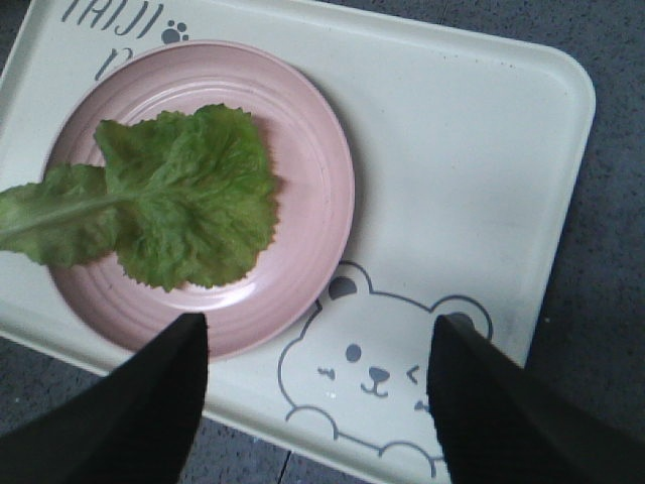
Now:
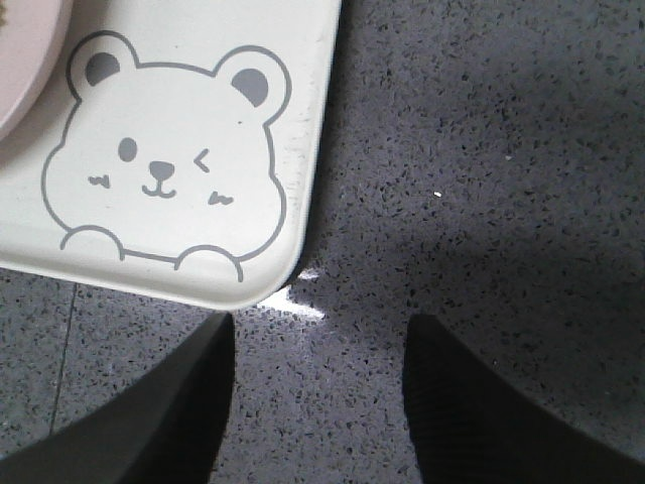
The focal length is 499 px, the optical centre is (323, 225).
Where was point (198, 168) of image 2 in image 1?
[409, 380]
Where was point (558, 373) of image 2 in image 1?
out of view
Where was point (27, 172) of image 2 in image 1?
[268, 354]
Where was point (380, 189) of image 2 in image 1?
hidden
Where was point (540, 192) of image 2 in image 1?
out of view
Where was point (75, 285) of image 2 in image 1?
[289, 451]
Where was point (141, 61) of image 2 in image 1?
[374, 289]
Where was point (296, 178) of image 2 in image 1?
hidden
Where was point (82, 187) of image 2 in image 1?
[311, 374]
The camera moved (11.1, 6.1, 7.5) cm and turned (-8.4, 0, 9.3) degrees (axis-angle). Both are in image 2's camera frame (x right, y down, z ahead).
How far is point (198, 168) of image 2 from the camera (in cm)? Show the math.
Match in image 1: (409, 380)
Lens distortion: small
With the camera's turn undone = (409, 380) rotated by (8.4, 0, -9.3) degrees = (424, 288)
Disparity in x = 424 - 198 = 226 px
Pixels from centre = 424 - 323 = 101 px
Depth = (focal length × move right - pixels from centre × move ahead) / disparity = (499 × 11.1 - 101 × 7.5) / 226 = (5538.9 - 757.5) / 226 = 4781.4 / 226 = 21.2 cm
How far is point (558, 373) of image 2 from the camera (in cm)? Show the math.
Match in image 1: out of view, so can't triangulate
Depth ≈ 18.7 cm
